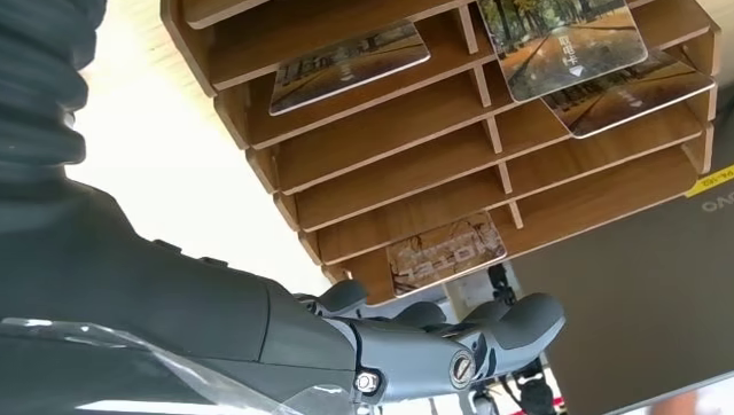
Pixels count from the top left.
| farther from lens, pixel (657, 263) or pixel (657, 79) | pixel (657, 263) |
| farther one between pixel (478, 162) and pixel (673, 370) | pixel (673, 370) |
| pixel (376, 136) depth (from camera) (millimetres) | 223 |
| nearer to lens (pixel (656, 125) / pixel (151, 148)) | pixel (656, 125) |
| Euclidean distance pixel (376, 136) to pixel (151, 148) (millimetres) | 190 |
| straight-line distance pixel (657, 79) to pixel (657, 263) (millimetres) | 201 |
